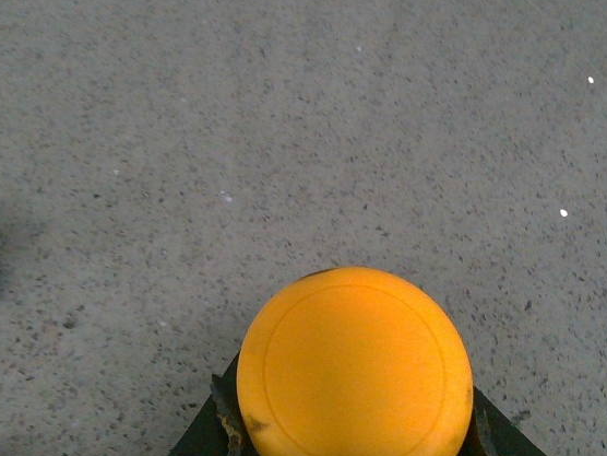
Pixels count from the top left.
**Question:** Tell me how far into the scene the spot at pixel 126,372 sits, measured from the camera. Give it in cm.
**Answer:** Depth: 17cm.

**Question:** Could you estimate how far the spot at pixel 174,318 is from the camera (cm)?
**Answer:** Roughly 18cm from the viewpoint.

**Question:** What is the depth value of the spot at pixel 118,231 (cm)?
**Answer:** It's roughly 20cm from the lens.

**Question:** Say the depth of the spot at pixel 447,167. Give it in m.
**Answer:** It's 0.24m away.

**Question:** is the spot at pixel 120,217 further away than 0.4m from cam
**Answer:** No.

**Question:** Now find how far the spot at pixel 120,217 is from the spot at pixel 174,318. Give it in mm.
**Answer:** Just about 59mm.

